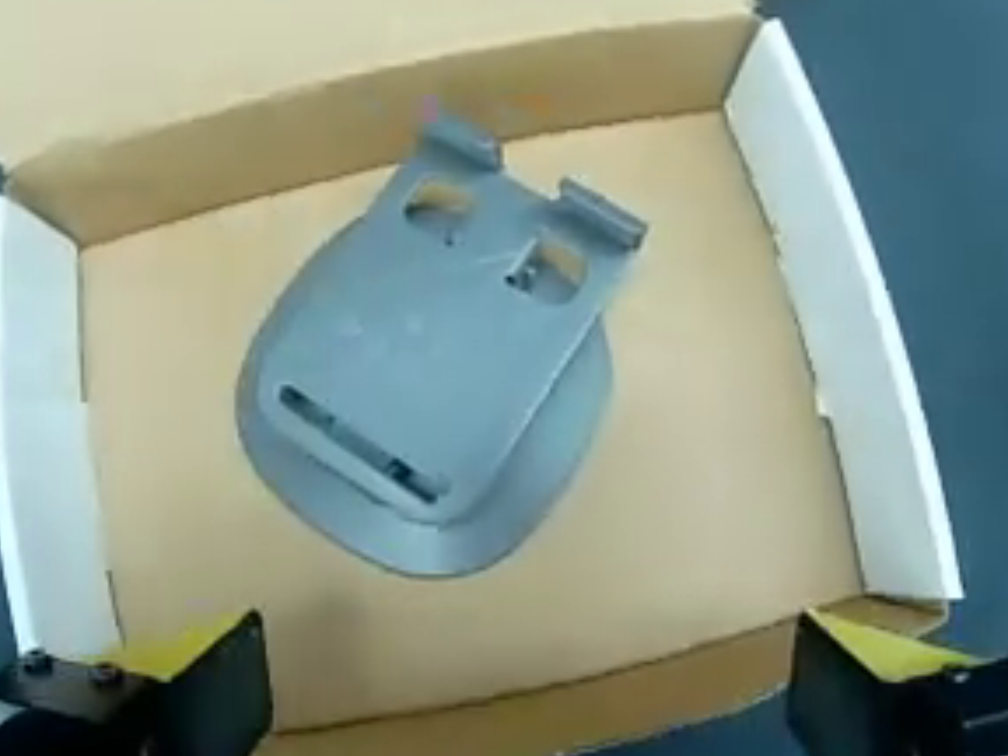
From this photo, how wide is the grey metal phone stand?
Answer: Approx. 8.5 centimetres
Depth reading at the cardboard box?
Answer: Approx. 14.5 centimetres
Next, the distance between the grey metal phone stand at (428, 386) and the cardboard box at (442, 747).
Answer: Approx. 8.2 centimetres
